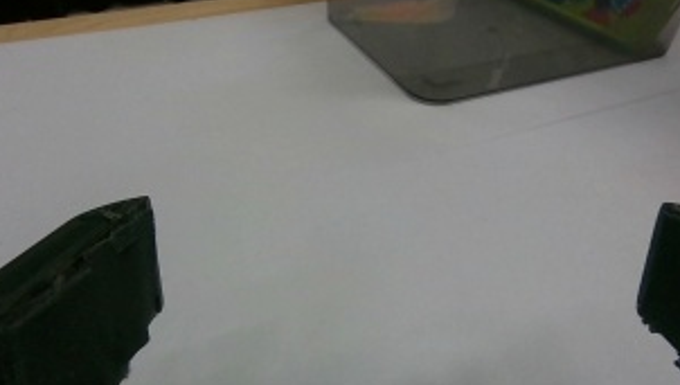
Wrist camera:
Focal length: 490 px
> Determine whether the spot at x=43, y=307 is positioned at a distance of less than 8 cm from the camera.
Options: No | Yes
Yes
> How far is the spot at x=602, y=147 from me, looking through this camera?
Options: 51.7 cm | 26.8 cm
26.8 cm
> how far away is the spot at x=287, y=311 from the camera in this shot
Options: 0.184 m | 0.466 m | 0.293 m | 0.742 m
0.184 m
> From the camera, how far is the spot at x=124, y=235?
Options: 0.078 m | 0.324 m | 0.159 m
0.078 m
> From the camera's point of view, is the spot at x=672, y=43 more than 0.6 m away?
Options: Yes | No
No
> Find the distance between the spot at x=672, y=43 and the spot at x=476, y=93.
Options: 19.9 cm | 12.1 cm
19.9 cm
